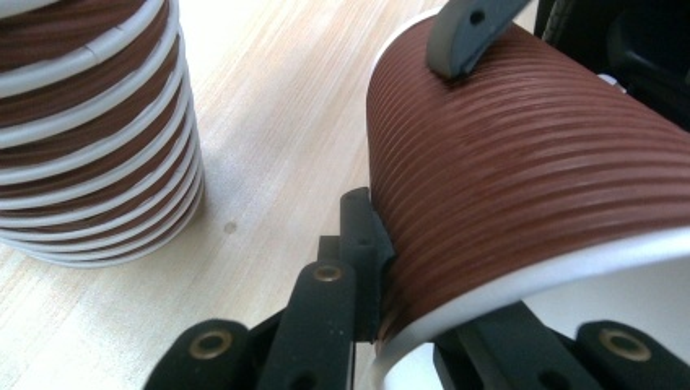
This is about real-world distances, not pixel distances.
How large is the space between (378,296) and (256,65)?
19.1 cm

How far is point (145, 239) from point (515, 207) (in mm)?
144

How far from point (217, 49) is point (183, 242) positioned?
12.5 cm

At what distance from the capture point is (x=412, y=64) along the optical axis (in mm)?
111

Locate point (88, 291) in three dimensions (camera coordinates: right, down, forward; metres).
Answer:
(-0.112, 0.042, 0.153)

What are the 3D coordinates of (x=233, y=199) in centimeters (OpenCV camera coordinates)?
(-5.9, 0.2, 18.8)

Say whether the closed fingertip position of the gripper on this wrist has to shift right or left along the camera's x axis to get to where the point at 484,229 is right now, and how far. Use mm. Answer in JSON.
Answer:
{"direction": "right", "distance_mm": 17}

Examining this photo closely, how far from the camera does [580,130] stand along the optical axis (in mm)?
69

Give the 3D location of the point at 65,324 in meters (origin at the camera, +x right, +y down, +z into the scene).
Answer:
(-0.117, 0.054, 0.147)

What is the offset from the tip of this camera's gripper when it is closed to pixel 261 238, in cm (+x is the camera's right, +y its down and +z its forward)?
(-5.3, 1.5, 7.0)

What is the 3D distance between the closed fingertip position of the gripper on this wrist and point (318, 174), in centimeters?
9.9

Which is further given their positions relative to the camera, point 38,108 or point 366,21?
point 366,21

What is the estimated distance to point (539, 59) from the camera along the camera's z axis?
0.290 feet

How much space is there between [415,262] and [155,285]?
13.7cm

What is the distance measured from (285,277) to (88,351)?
0.285ft

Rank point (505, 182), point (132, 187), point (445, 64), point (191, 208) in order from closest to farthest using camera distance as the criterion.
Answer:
point (505, 182)
point (445, 64)
point (132, 187)
point (191, 208)

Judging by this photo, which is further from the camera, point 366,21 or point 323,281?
point 366,21

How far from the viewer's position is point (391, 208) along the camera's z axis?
0.089 m

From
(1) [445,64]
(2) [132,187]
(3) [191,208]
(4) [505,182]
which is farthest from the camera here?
(3) [191,208]

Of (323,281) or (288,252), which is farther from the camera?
(288,252)

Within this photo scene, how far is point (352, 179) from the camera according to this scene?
0.213 m

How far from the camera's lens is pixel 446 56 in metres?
0.090

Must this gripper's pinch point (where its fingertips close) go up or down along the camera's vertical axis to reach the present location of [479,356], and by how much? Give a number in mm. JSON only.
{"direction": "down", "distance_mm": 19}

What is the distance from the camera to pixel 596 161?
0.064 m

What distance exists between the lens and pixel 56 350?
0.468 feet

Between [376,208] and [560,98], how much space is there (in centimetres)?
5.0

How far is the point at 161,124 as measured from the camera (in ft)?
0.352
